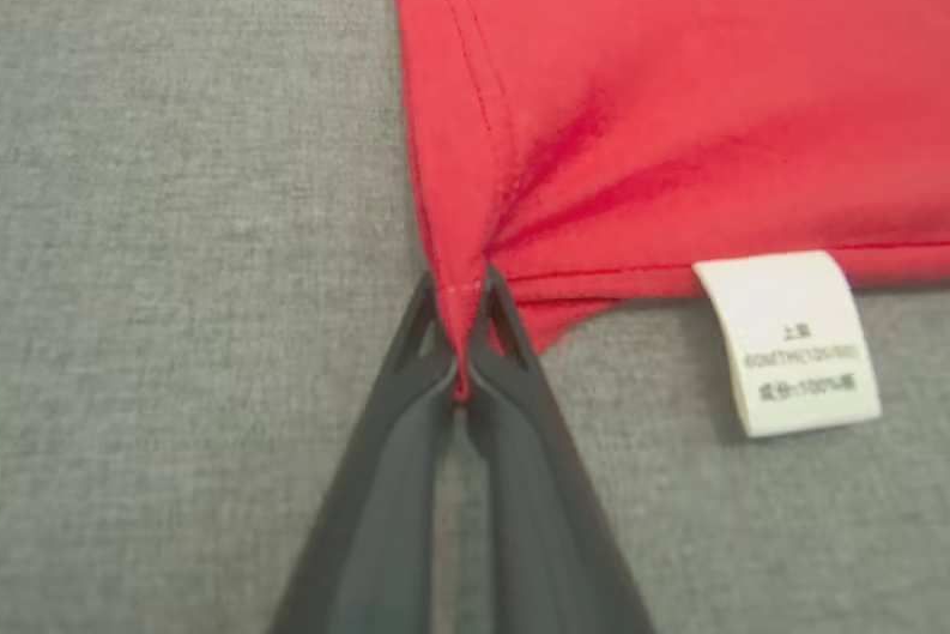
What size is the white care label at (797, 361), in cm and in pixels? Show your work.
Physical span ≈ 3.1 cm
Opposite edges: (765, 255), (818, 429)
Apparent span = √((818 − 765)² + (429 − 255)²) = 182 px
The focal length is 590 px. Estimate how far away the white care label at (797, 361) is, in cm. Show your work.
Depth = focal length × physical span ÷ apparent span = 590 × 3.1 ÷ 182 = 10.0 cm
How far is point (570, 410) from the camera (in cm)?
9.7
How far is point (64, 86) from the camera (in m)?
0.125
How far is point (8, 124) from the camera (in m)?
0.118
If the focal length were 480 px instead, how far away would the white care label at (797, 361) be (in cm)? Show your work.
Depth = focal length × physical span ÷ apparent span = 480 × 3.1 ÷ 182 = 8.2 cm
